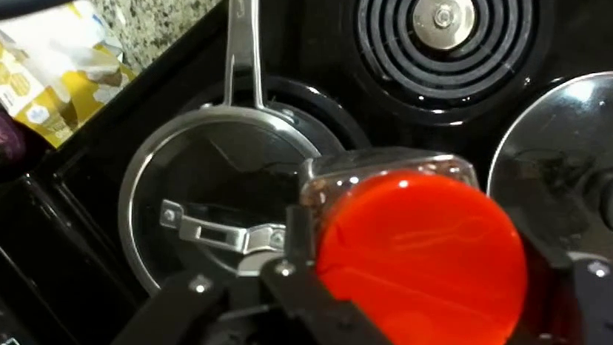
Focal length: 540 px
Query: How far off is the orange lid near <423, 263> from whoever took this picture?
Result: 13.7 centimetres
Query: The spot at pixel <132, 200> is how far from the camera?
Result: 41.9 centimetres
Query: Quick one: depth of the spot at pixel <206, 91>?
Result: 52.8 centimetres
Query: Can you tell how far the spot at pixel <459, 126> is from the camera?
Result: 49.9 centimetres
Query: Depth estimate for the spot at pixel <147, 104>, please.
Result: 53.9 centimetres
